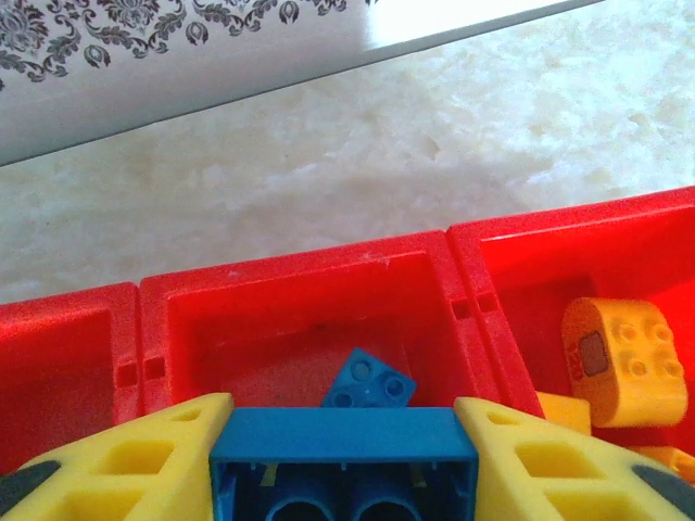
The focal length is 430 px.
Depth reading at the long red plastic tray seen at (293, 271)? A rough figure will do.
Roughly 0.16 m

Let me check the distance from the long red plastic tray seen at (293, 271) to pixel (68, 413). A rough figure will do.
Roughly 0.14 m

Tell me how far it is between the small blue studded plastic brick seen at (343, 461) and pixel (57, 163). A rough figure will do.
Roughly 0.29 m

